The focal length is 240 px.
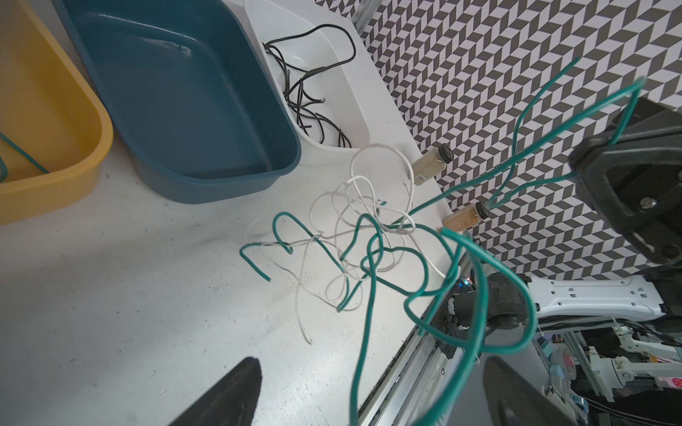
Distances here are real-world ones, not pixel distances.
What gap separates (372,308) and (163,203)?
0.996 ft

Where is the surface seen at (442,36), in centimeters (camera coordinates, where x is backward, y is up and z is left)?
(-62.2, 48.1, -19.4)

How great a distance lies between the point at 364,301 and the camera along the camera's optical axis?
1.267ft

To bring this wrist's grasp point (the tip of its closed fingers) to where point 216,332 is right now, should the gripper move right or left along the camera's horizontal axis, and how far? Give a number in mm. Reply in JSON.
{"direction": "left", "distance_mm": 154}

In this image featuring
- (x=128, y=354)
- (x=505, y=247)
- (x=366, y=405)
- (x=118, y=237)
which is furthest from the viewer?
(x=505, y=247)

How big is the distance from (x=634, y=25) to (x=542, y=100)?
0.16 m

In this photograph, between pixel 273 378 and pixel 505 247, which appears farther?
pixel 505 247

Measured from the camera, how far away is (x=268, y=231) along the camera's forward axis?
1.059 ft

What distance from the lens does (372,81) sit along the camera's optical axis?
0.70 m

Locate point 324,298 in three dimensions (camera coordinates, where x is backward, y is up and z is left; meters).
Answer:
(-0.341, -0.089, 0.061)

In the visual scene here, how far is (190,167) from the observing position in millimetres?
283

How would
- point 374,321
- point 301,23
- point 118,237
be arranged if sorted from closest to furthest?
1. point 118,237
2. point 374,321
3. point 301,23

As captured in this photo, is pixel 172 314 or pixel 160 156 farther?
pixel 160 156

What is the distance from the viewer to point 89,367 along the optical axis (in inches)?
7.20

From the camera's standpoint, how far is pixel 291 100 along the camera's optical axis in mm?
442

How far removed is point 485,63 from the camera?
0.58m

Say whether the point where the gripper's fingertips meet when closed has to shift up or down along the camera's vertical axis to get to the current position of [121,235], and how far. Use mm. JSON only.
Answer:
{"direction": "up", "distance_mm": 49}

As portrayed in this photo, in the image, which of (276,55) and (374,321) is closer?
(374,321)

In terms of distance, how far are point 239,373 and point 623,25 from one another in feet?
2.47

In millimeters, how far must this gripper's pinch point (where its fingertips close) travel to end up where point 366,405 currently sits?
280

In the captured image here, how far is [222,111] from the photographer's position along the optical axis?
337mm

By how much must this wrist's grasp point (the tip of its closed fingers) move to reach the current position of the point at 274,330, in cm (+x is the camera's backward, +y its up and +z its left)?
(-18.6, -5.7, 10.9)

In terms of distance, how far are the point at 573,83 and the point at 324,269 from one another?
2.057 ft

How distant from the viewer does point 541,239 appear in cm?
62.6

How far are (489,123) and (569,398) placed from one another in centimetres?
68.8

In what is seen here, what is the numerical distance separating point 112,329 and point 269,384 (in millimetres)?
144

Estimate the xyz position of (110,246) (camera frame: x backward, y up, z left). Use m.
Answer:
(-0.217, -0.012, 0.234)
